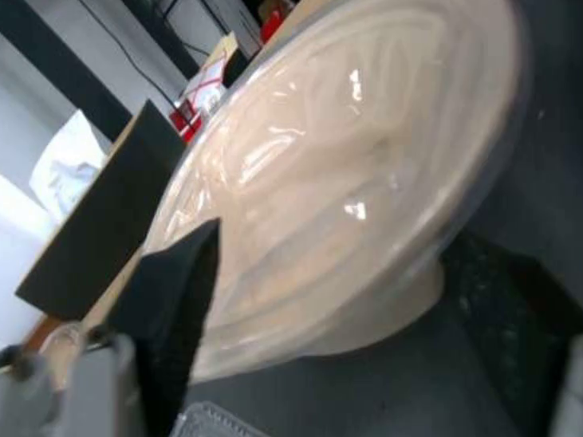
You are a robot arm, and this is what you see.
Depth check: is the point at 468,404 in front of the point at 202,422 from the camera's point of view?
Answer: yes
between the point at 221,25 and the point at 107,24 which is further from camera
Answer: Probably the point at 221,25.
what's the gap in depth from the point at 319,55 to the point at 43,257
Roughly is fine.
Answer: About 249 millimetres.
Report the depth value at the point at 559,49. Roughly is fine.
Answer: 180 millimetres.
